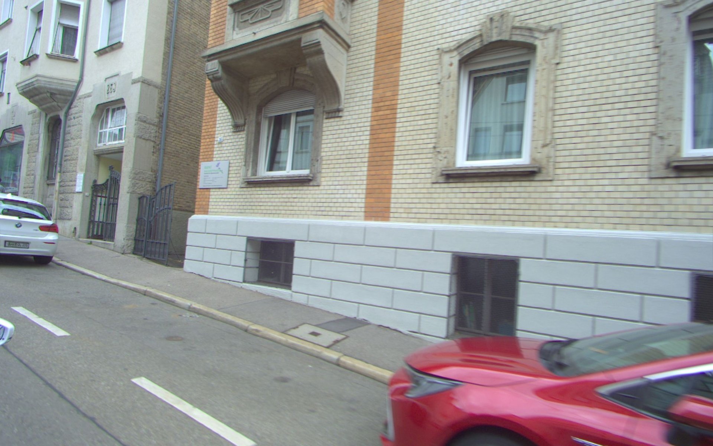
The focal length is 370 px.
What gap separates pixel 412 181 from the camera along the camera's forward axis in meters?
5.91

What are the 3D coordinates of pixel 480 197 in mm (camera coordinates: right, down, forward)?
(1790, -505, 5373)

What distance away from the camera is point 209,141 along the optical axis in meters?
8.72

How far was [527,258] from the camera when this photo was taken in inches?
194

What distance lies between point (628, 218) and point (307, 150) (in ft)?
19.0

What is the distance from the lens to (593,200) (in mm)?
4648

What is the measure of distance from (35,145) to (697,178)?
19.2 m

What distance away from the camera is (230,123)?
8346 mm

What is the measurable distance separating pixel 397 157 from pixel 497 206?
1.78m

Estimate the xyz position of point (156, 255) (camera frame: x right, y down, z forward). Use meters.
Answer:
(-5.53, 0.59, 10.04)

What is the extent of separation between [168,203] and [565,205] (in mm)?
9097

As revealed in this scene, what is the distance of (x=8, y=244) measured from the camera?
733cm

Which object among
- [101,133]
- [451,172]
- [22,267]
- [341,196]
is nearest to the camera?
[451,172]

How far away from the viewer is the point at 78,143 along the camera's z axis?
39.9 feet

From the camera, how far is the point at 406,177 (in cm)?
598

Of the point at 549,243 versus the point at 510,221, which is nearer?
the point at 549,243

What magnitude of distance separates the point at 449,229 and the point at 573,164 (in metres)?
1.81

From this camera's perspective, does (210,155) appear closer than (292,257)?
No

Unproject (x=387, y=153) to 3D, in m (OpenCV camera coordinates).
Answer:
(0.49, -1.29, 6.19)

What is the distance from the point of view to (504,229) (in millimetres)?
5116

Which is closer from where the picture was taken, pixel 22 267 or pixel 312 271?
pixel 312 271

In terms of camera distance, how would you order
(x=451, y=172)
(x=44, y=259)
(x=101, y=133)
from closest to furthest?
(x=451, y=172)
(x=44, y=259)
(x=101, y=133)

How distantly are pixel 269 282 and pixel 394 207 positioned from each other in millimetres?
3338
